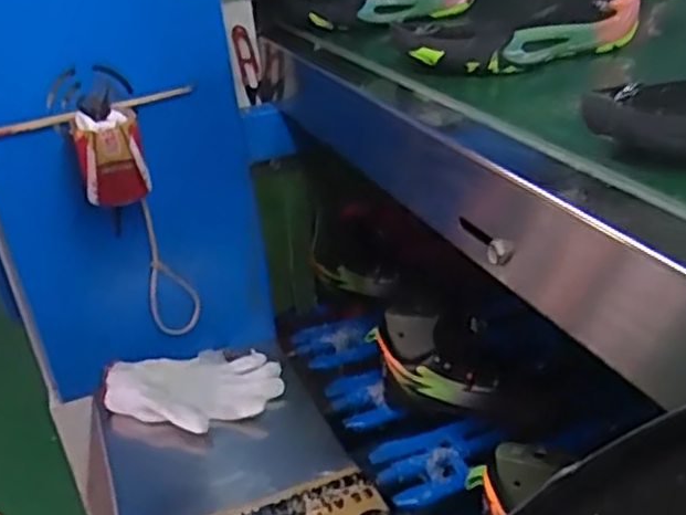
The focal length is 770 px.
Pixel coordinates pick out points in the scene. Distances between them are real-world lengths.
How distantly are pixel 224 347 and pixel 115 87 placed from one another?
341mm

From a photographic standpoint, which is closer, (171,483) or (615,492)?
(615,492)

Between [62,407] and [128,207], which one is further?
[62,407]

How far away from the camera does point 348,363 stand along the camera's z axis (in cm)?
101.1

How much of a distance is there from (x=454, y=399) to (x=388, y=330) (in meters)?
0.107

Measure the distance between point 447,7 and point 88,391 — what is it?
62.6 centimetres

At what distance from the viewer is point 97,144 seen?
771 mm

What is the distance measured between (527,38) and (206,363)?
21.15 inches

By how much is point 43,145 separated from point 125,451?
1.175 feet

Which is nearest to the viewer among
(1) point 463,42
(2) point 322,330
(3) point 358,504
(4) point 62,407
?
(1) point 463,42

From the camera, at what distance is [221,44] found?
0.883 metres

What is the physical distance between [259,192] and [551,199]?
58.6 cm

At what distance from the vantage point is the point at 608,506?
0.633 feet

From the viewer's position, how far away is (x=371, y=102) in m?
0.613

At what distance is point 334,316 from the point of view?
3.621 ft

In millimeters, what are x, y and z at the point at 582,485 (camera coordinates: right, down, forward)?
(63, 60, 197)

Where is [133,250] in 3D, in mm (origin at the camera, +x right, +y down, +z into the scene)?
(-244, -8, 907)

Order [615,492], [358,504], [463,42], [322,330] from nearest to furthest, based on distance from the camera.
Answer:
[615,492] < [463,42] < [358,504] < [322,330]

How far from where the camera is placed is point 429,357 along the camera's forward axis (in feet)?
2.777

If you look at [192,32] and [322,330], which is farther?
[322,330]

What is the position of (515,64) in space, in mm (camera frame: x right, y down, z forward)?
(147, -165, 653)

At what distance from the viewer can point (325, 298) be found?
110.2cm

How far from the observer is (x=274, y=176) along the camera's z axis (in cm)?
94.4
